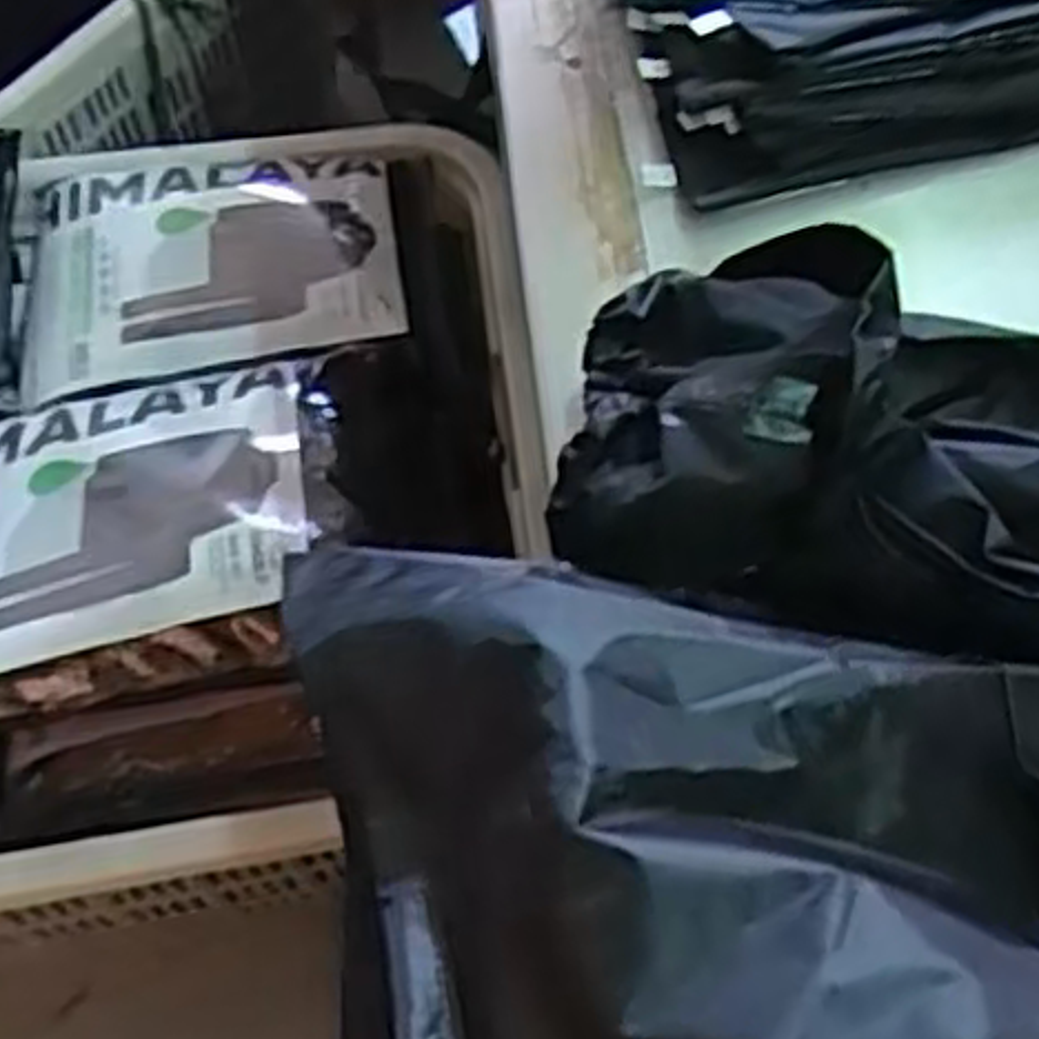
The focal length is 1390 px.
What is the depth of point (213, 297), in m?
1.027
